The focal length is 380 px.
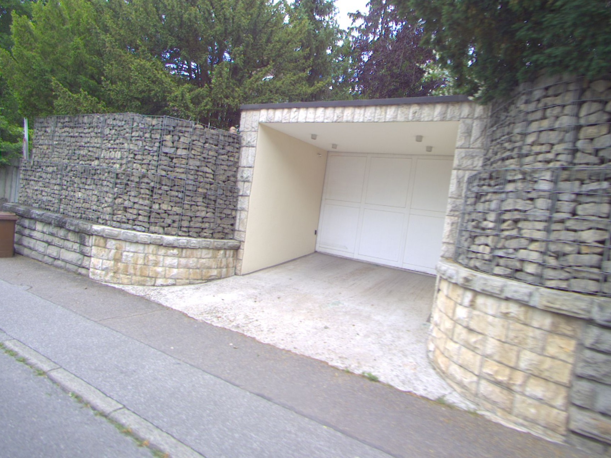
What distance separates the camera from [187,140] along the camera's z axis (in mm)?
6991

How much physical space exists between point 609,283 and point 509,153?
5.17ft

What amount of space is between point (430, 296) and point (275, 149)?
4183 millimetres

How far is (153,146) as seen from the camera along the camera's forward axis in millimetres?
6893

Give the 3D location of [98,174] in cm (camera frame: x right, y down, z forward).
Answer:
(-385, -98, 733)

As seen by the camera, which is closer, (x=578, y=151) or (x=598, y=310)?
(x=598, y=310)

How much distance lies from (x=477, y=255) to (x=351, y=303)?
107 inches

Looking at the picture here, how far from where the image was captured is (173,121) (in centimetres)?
710

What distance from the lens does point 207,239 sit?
7229mm

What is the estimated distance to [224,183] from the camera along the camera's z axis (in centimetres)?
757

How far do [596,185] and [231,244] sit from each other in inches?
231

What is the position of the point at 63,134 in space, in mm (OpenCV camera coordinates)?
(-5189, -1955, 8546)

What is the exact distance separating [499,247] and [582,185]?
87 centimetres

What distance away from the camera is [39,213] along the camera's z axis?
816cm

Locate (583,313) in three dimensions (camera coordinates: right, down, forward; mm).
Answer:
(2125, 620, 2734)

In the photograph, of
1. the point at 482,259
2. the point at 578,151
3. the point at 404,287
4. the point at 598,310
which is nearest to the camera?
the point at 598,310

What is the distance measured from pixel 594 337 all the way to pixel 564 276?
1.68 ft

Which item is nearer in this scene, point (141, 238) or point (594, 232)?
point (594, 232)

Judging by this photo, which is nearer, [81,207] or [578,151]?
[578,151]

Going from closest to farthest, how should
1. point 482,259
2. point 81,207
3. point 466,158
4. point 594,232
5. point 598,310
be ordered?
1. point 598,310
2. point 594,232
3. point 482,259
4. point 466,158
5. point 81,207

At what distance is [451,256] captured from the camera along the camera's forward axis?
17.1ft

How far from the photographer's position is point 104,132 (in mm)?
7603

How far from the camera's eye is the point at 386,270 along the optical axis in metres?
8.26
